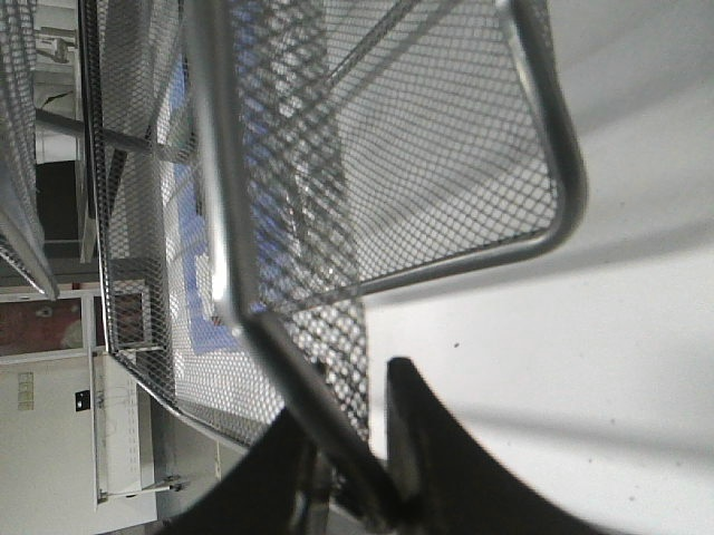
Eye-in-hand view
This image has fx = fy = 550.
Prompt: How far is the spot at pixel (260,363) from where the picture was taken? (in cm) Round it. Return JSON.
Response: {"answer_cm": 7}

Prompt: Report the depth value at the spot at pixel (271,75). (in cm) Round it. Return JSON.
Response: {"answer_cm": 8}

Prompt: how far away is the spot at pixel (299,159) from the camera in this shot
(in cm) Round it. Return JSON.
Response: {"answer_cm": 8}

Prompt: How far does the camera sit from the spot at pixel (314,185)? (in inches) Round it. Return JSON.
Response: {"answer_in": 3}

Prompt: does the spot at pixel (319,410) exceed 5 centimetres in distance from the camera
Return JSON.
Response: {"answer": true}

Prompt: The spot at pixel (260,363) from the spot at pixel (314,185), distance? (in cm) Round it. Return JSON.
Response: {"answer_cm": 3}

